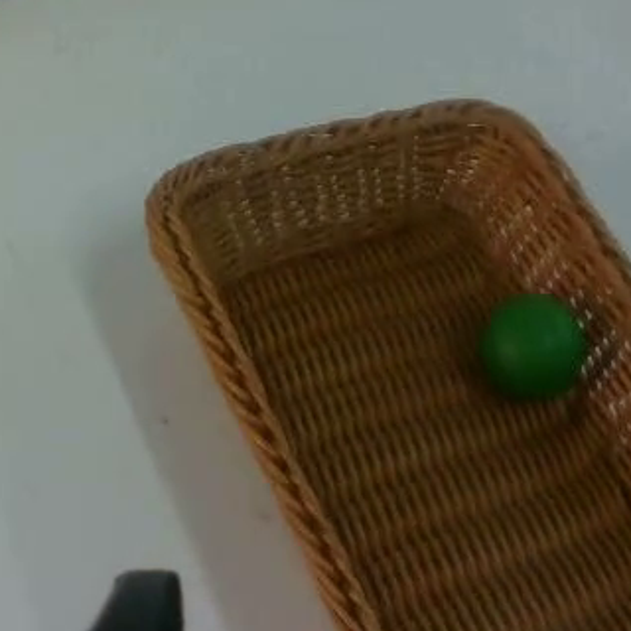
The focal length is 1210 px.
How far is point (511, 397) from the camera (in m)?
0.53
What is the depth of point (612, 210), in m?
0.62
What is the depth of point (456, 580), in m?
0.48
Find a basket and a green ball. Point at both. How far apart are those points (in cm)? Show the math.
Basket: pixel (582, 578), depth ≈ 48.7 cm
Green ball: pixel (533, 348), depth ≈ 51.4 cm
Difference in the image plane ≈ 9.2 cm
Depth difference = 51.4 - 48.7 = 2.7 cm
Total distance = sqrt(difference in the image plane^2 + depth difference^2) = sqrt(9.2^2 + 2.7^2) = 9.6 cm
